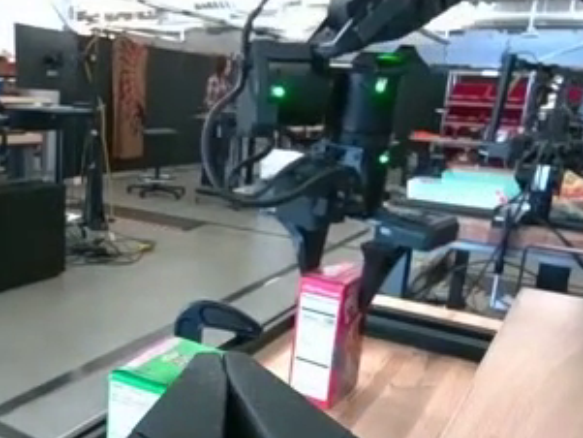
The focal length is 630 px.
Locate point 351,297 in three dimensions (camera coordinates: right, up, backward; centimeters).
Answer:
(5.3, -7.3, -59.5)

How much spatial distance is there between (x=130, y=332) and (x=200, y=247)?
1.842m

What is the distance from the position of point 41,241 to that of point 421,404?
11.037 feet

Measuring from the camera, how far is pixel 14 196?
131.89 inches

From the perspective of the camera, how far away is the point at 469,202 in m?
1.905

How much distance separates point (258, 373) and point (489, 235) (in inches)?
67.54

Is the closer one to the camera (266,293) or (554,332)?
(554,332)

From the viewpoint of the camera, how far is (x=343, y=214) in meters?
0.555

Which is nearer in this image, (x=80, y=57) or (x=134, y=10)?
(x=80, y=57)

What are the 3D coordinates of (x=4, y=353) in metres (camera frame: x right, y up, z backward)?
(-1.242, -0.581, -2.532)

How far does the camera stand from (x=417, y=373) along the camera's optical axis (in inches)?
27.50

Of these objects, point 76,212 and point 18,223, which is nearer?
point 18,223

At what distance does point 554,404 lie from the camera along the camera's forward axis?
11.91 inches

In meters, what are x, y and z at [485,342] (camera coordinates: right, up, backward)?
(0.220, -0.144, -0.772)

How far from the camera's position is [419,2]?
524mm

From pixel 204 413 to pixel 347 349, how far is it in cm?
54.5

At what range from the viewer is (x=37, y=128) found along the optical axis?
158.38 inches

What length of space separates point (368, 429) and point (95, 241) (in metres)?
4.200

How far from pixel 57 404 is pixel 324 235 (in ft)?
6.359

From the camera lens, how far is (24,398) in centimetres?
219.3

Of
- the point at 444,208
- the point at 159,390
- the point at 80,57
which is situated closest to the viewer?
the point at 159,390

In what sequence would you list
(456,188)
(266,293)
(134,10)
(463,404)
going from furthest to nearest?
(134,10)
(266,293)
(456,188)
(463,404)

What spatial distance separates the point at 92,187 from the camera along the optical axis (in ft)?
15.313
